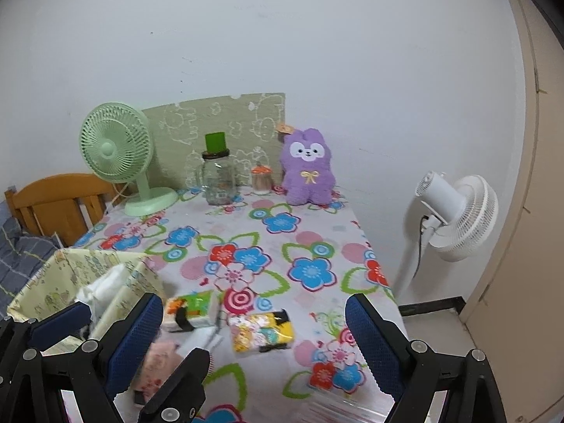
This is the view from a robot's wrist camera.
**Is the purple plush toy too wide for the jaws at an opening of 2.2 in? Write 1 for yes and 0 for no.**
1

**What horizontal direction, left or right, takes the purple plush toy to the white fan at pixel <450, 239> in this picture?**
right

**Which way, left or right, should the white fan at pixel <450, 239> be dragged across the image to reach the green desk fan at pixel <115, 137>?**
left

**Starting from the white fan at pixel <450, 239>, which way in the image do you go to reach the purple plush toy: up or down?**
up

